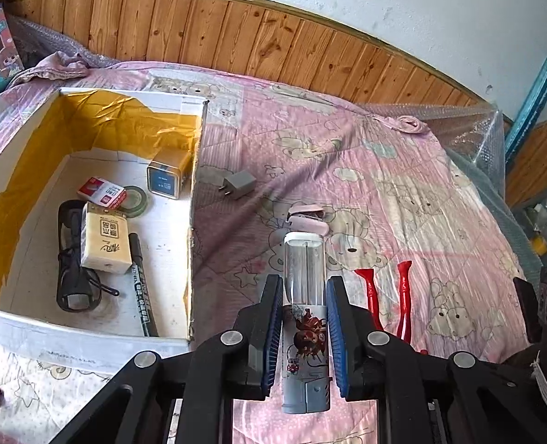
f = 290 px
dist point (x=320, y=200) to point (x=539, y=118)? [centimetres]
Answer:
about 116.6 centimetres
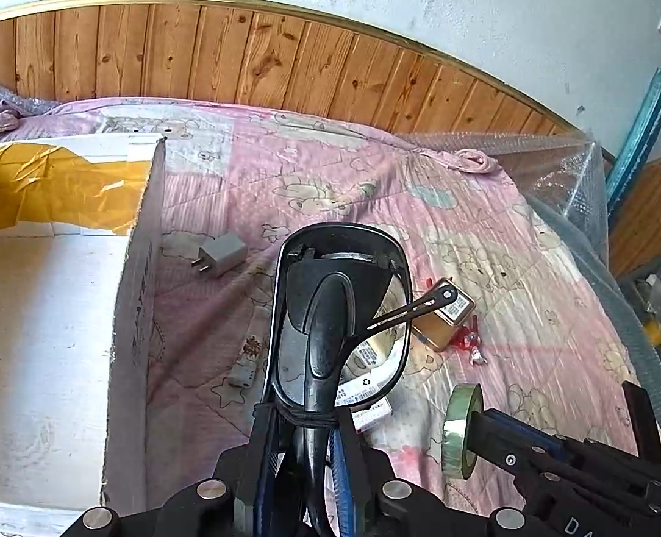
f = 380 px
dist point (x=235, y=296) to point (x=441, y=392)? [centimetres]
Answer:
about 21.9 centimetres
